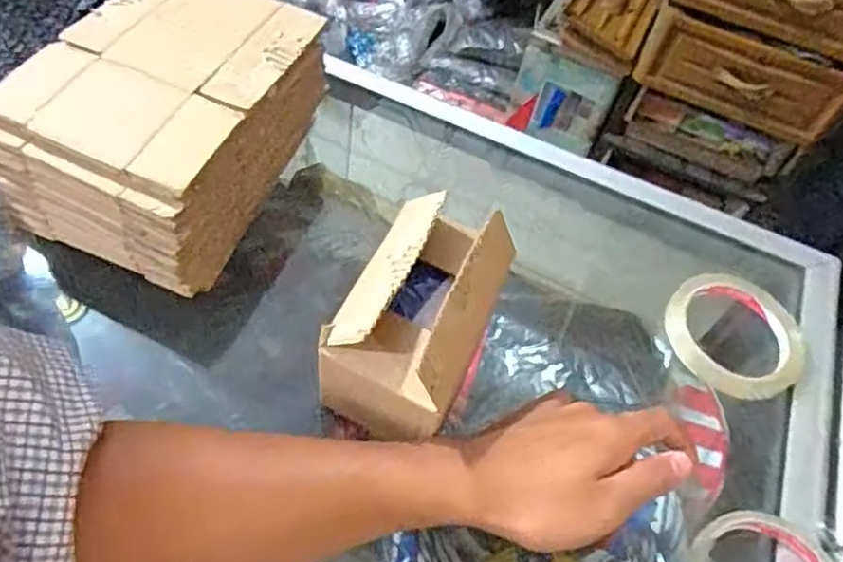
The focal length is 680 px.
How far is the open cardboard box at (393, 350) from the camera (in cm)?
43.4
